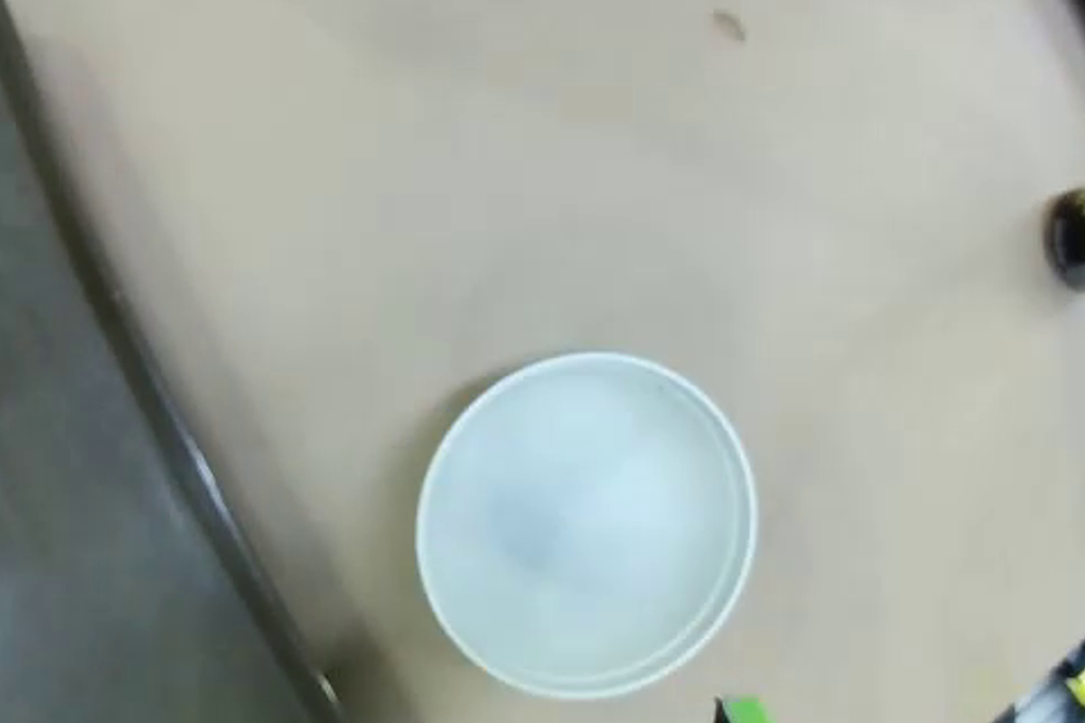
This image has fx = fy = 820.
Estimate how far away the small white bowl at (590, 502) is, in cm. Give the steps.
True span ≈ 12.2 cm
Opposite edges: (586, 354), (586, 699)
Apparent span = 699 - 354 = 345 px
Distance = focal length * true span / apparent span = 820 * 12.2 / 345 = 29.0 cm
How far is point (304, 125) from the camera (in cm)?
28.2
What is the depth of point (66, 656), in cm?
28.8
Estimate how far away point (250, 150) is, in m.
0.278
